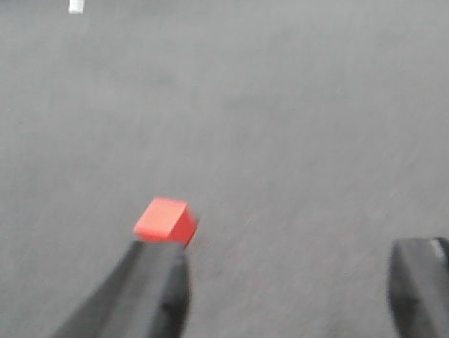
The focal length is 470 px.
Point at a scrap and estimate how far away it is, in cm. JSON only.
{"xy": [75, 3], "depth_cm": 94.9}
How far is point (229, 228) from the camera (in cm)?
44.7
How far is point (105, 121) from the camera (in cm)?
61.3
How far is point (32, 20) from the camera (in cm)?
91.2
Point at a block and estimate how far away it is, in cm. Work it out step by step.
Position in the image: (165, 220)
Edge pixels: (139, 217), (196, 224)
Apparent size = sqrt((196 - 139)^2 + (224 - 217)^2) = 57 px
Physical size ≈ 5.3 cm
Distance = focal length * physical size / apparent size = 470 * 5.3 / 57 = 43.7 cm
